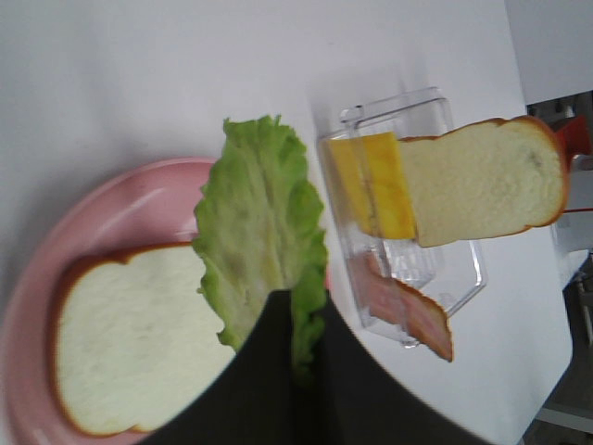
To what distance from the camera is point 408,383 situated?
1.450 feet

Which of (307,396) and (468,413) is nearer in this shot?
(307,396)

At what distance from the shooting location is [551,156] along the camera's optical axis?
0.369 m

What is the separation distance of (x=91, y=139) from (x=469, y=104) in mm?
440

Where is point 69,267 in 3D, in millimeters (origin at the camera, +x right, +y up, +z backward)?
(-122, -35, -249)

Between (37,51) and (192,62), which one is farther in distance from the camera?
(192,62)

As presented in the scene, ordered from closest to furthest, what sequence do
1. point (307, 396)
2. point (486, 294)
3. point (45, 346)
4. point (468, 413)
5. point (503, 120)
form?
1. point (307, 396)
2. point (45, 346)
3. point (503, 120)
4. point (468, 413)
5. point (486, 294)

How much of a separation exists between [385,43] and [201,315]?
12.81 inches

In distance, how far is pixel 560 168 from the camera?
0.369m

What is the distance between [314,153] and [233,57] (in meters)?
0.100

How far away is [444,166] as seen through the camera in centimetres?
41.7

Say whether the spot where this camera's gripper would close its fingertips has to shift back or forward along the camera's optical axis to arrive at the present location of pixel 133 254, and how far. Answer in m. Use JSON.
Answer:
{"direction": "forward", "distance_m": 0.136}

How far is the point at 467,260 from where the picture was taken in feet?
1.514

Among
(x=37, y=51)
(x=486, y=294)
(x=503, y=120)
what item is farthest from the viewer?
(x=486, y=294)

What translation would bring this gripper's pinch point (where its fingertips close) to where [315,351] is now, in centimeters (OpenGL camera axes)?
(0.4, 0.3, 3.2)

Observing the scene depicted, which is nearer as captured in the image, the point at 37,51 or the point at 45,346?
the point at 45,346

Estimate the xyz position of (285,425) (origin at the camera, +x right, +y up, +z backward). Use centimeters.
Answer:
(-0.1, -3.1, -6.4)

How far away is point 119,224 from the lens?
0.268 meters

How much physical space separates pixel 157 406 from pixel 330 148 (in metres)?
0.228

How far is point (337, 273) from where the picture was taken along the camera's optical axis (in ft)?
1.285

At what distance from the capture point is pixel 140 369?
0.252 meters

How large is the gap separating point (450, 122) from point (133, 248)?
1.026ft

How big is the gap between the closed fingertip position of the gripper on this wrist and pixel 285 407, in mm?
52

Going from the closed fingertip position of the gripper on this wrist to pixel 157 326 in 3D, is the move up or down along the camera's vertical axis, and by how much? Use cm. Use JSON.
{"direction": "down", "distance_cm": 3.8}

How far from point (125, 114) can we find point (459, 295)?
33.6 centimetres

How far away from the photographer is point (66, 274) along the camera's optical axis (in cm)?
24.7

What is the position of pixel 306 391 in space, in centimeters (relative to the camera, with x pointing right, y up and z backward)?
(0.2, -3.7, -8.9)
